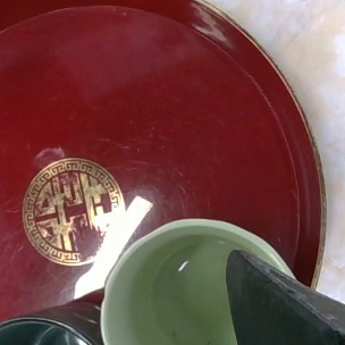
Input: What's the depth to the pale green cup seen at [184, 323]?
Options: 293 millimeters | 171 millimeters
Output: 293 millimeters
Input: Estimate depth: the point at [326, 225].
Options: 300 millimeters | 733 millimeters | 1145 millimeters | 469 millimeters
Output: 300 millimeters
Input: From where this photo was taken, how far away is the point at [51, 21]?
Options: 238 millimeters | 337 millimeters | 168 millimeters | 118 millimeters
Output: 337 millimeters
